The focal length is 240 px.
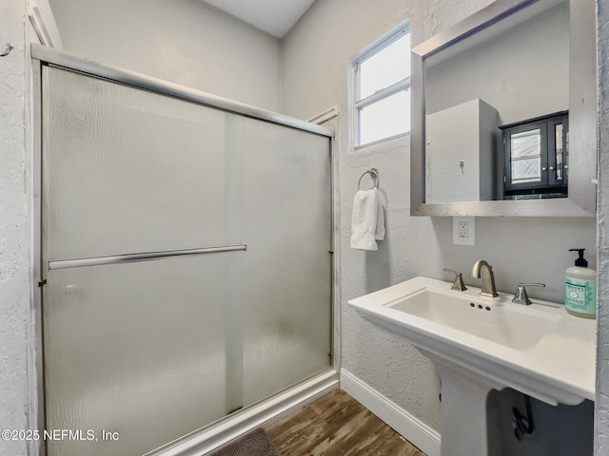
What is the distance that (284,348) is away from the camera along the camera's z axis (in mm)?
1500

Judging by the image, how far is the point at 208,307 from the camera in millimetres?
1227

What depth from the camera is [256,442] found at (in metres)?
1.23

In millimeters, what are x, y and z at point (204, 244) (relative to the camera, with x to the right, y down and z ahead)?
(-501, 83, 1217)

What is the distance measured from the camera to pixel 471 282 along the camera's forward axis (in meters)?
1.03

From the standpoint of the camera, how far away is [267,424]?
1.34 metres

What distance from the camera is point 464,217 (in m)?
1.03

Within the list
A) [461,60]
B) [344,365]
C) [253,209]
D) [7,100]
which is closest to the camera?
[7,100]

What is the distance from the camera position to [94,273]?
3.17 feet

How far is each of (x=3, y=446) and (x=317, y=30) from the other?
2476mm

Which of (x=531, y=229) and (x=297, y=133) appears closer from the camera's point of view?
(x=531, y=229)

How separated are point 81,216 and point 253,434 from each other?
4.32ft

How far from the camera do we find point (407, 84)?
1276 millimetres

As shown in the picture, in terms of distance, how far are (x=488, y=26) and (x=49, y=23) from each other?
180cm

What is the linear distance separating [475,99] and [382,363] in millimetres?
1357

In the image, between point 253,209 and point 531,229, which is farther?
point 253,209

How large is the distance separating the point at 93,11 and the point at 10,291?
1622 mm

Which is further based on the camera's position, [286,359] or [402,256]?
[286,359]

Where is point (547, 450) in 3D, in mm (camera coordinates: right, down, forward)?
(837, 768, 840)

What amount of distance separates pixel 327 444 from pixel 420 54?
190cm

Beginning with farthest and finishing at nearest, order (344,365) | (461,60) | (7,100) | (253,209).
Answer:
(344,365)
(253,209)
(461,60)
(7,100)

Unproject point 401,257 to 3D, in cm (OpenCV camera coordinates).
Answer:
(50, 16, 127)

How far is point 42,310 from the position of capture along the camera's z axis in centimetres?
87
